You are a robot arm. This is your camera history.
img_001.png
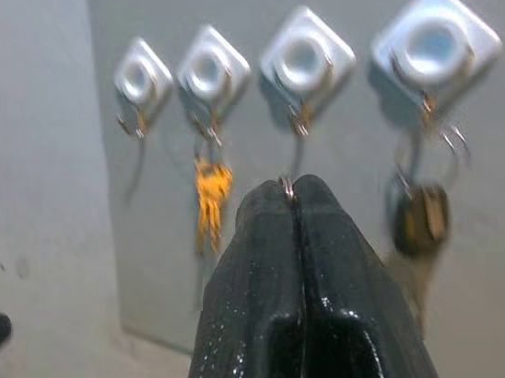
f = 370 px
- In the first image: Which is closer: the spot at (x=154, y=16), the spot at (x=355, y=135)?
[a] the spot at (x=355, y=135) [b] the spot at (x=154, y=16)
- a
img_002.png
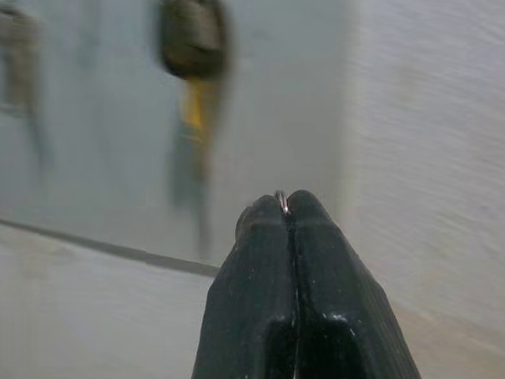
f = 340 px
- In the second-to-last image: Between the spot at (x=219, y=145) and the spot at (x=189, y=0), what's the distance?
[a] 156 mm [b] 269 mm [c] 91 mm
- c
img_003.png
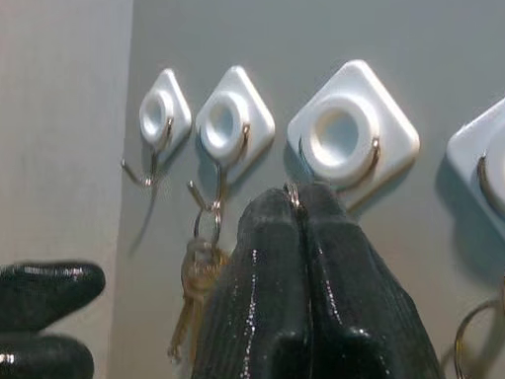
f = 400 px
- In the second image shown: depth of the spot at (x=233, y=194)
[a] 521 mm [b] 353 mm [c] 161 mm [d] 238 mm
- c
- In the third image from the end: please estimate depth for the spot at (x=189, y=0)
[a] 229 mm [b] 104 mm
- a
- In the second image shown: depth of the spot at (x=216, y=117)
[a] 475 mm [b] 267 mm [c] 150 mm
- c
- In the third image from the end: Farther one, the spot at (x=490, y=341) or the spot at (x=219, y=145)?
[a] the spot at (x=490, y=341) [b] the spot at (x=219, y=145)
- b
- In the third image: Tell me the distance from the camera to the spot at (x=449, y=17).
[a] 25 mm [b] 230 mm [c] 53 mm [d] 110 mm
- d
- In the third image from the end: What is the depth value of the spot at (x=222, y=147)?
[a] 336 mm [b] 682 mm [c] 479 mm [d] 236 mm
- d
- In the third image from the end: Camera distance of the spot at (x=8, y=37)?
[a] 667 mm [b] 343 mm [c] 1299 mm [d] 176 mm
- b
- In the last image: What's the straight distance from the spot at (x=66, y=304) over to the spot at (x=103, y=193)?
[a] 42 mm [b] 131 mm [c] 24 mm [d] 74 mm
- b
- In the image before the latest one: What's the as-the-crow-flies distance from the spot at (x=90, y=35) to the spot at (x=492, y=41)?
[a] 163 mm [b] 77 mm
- a
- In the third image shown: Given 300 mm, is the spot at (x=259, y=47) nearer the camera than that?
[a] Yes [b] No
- a
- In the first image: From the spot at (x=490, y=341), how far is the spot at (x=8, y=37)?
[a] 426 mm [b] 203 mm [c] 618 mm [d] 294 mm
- a
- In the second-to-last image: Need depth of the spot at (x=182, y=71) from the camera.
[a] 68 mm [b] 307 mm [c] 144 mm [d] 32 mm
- c
